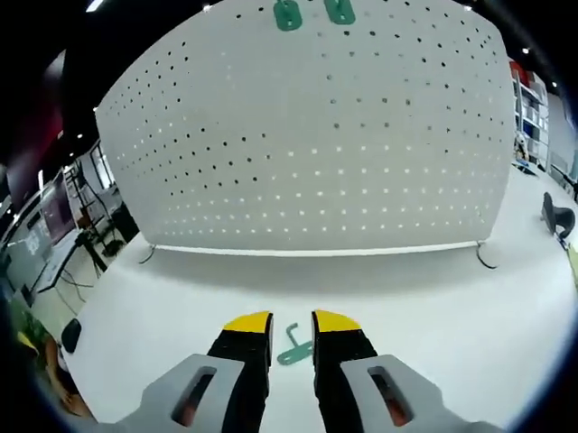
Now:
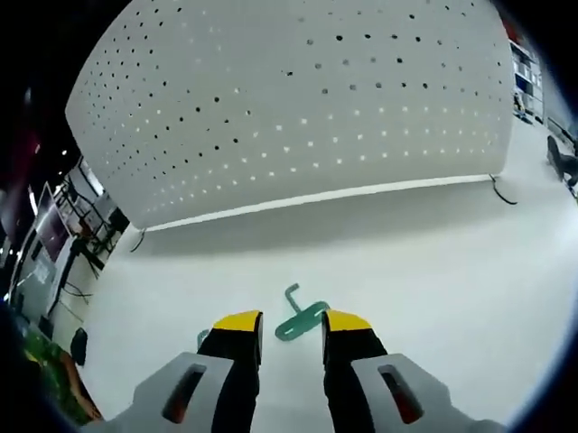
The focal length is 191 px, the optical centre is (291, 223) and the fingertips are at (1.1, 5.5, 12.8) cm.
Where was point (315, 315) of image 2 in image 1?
[309, 349]
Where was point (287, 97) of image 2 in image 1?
[306, 150]
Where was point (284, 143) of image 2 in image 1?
[296, 190]
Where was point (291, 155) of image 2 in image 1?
[301, 201]
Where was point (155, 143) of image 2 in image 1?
[178, 163]
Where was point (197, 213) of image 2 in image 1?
[207, 245]
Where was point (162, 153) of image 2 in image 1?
[183, 174]
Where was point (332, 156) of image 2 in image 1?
[337, 208]
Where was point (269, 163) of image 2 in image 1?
[281, 205]
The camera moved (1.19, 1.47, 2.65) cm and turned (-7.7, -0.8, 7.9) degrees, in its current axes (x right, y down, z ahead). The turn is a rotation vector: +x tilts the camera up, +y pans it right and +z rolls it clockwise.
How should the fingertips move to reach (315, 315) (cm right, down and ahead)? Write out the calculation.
In image 1: (309, 349)
Lens distortion: large, but it has little effect on this depth
Corrected for the turn = (309, 349) rotated by (7.7, 0.8, -7.9) degrees = (325, 312)
Disparity in x = 325 - 315 = 10 px
Pixels from centre = 325 - 291 = 34 px
Depth = (focal length * move right - pixels from centre * move ahead) / disparity = (191 * 1.19 - 34 * 2.65) / 10 = (227.29 - 90.1) / 10 = 137.19 / 10 = 13.7 cm
Right of the camera ~ 1.9 cm
Down from the camera ~ 7.3 cm
Offset = (right, down, depth) - fingertips = (1.9, 7.3, 13.7) - (1.1, 5.5, 12.8) = (0.8, 1.8, 0.9) cm
Would the fingertips close on that exact spot? maybe
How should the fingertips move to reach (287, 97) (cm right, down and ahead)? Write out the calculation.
In image 1: (306, 150)
Lens distortion: too large to triangulate
Estimated depth ~ 14.8 cm
Right of the camera ~ -0.4 cm
Down from the camera ~ -11.5 cm
Offset = (right, down, depth) - fingertips = (-0.4, -11.5, 14.8) - (1.1, 5.5, 12.8) = (-1.5, -17.0, 2.0) cm
Would the fingertips close on that exact spot? no
